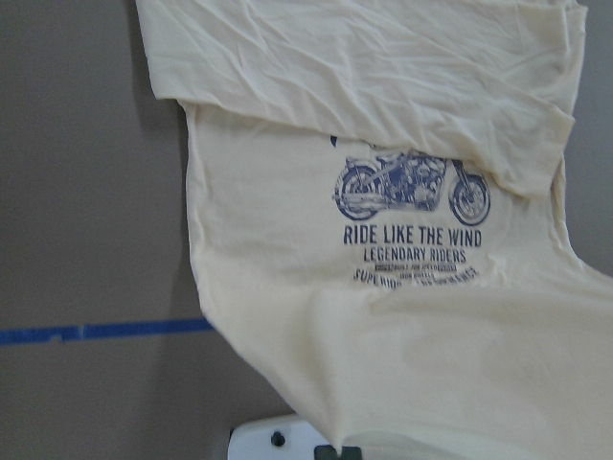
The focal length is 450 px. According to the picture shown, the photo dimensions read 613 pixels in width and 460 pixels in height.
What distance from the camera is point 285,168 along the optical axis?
374 mm

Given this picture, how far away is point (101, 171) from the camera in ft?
1.082

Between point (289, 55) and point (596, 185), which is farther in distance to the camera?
point (596, 185)

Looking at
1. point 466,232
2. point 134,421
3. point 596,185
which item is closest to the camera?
point 134,421

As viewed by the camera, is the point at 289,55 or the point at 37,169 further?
the point at 289,55

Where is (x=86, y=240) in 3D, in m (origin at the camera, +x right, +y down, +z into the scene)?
(-0.162, 0.005, 0.327)

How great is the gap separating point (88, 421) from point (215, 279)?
0.450 feet

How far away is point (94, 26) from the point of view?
32.7 cm

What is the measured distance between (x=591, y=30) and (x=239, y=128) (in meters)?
0.437

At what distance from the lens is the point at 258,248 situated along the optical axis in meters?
0.364

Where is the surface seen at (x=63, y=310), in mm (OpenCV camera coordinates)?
(-176, 57, 322)

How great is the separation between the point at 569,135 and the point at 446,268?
0.224 m

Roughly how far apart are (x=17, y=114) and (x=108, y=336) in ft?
0.560

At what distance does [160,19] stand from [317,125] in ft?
0.481

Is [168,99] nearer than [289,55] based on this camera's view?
Yes

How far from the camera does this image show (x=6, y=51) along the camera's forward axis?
0.307 meters

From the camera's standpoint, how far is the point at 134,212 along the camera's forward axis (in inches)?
13.32

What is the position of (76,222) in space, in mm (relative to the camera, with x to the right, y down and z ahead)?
(-168, -7, 324)

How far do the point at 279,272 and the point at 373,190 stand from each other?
0.117 m

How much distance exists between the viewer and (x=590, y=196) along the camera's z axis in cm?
51.1

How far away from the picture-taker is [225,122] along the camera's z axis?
359mm

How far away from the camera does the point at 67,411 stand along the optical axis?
12.70 inches

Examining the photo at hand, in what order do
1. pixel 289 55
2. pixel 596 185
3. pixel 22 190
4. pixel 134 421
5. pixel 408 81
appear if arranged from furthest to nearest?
pixel 596 185
pixel 408 81
pixel 289 55
pixel 134 421
pixel 22 190
